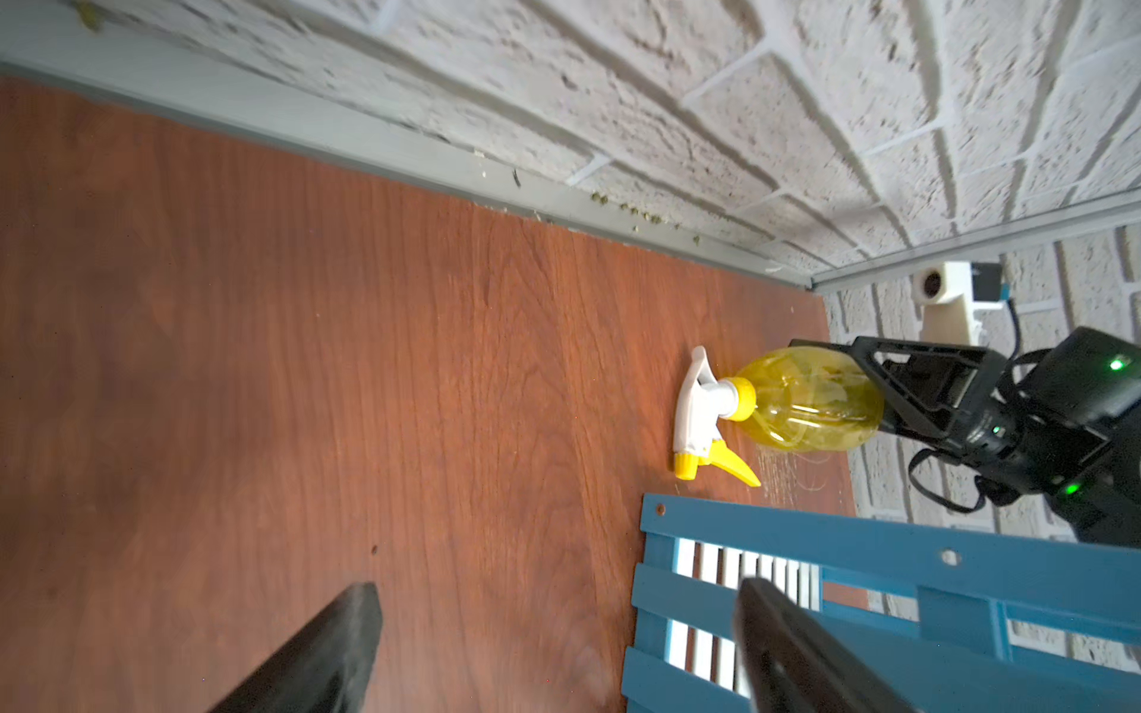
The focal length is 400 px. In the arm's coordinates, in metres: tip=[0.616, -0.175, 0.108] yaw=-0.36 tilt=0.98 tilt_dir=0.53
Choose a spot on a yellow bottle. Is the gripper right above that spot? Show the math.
Yellow bottle: pixel (802, 399)
Going straight down, the gripper lands at: (414, 546)
Offset right in the image ≈ 0.285 m
Offset up in the image ≈ 0.076 m
Image right, in the arm's axes = (cos(yaw), sin(yaw)) = (cos(-0.36), sin(-0.36)) = (0.936, -0.352)
Image up, in the arm's axes = (-sin(yaw), cos(yaw)) = (0.352, 0.936)
Move = offset right × image right + offset up × image up = 0.285 × (0.936, -0.352) + 0.076 × (0.352, 0.936) = (0.294, -0.029) m
Target = tip + move = (0.616, -0.175) + (0.294, -0.029) = (0.910, -0.204) m
Distance to move = √(0.294² + (-0.029)²) = 0.295 m
Lined up (within 0.02 m)? 0.295 ≥ 0.02, so no
